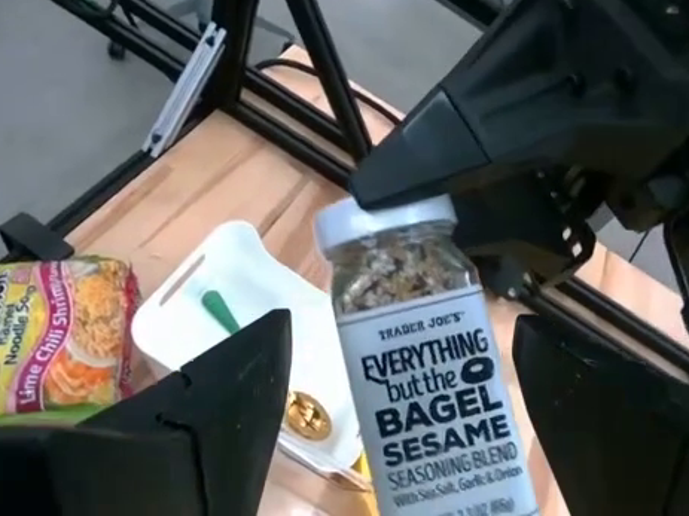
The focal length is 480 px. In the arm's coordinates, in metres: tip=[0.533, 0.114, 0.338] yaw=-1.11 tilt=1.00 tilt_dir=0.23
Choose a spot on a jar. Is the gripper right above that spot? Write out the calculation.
Jar: pixel (427, 369)
Spot straight below the gripper: (370, 366)
Gap right in the image ≈ 0.014 m
Gap up in the image ≈ 0.000 m
Image right, in the arm's axes = (cos(yaw), sin(yaw)) = (cos(-1.11), sin(-1.11)) = (0.445, -0.896)
Image up, in the arm's axes = (-sin(yaw), cos(yaw)) = (0.896, 0.445)
Move = gap right × image right + gap up × image up = 0.014 × (0.445, -0.896) + 0.000 × (0.896, 0.445) = (0.006, -0.013) m
New position = tip + move = (0.533, 0.114) + (0.006, -0.013) = (0.539, 0.101) m
Length of the move = √(0.006² + (-0.013)²) = 0.014 m
Lined up (within 0.02 m)? 0.014 < 0.02, so yes
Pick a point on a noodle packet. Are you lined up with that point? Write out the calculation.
Noodle packet: pixel (48, 338)
Spot straight below the gripper: (370, 366)
Gap right in the image ≈ -0.150 m
Gap up in the image ≈ 0.101 m
Image right, in the arm's axes = (cos(yaw), sin(yaw)) = (cos(-1.11), sin(-1.11)) = (0.445, -0.896)
Image up, in the arm's axes = (-sin(yaw), cos(yaw)) = (0.896, 0.445)
Move = gap right × image right + gap up × image up = -0.150 × (0.445, -0.896) + 0.101 × (0.896, 0.445) = (0.024, 0.179) m
New position = tip + move = (0.533, 0.114) + (0.024, 0.179) = (0.557, 0.293) m
Length of the move = √(0.024² + 0.179²) = 0.181 m
Lined up (within 0.02 m)? 0.181 ≥ 0.02, so no
